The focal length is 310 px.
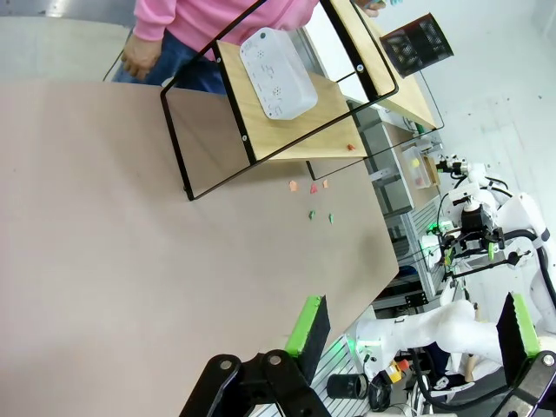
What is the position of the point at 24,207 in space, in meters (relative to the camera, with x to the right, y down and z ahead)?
(-0.325, -0.022, 0.297)

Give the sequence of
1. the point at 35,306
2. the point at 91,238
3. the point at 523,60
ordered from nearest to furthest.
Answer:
1. the point at 35,306
2. the point at 91,238
3. the point at 523,60

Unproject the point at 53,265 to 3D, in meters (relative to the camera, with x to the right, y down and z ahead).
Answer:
(-0.291, 0.051, 0.318)

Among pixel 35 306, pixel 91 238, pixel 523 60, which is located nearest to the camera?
pixel 35 306

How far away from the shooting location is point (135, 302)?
0.422 metres

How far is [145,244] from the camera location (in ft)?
1.573

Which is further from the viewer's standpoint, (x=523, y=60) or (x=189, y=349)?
(x=523, y=60)

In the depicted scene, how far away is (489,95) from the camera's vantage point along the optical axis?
2.017 meters

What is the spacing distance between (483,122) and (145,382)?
2.703 m

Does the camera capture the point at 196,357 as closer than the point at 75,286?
No

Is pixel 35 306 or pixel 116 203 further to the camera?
pixel 116 203

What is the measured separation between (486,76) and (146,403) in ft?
9.369

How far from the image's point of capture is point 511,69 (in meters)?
1.879

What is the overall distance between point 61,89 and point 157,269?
33.8 cm

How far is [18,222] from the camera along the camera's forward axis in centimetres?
28.5

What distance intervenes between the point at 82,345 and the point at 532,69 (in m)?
3.138

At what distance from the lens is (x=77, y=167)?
39.1 centimetres

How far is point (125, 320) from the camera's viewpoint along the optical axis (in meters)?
0.394

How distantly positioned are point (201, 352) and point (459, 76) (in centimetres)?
266.2

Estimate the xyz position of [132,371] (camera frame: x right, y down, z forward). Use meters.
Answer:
(-0.212, 0.204, 0.369)

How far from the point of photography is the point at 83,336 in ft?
1.064

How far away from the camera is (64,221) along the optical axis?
1.155ft

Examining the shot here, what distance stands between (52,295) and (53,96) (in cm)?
29.6
